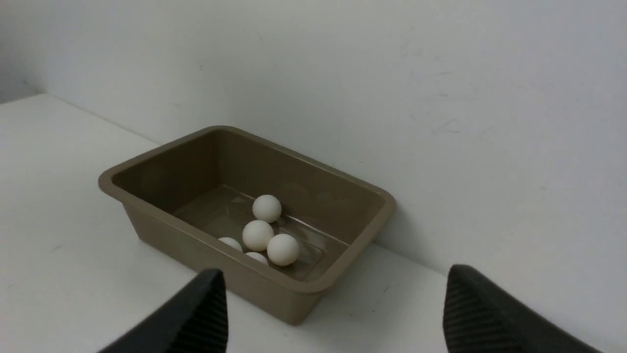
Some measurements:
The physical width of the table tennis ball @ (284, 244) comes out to 0.04 meters.
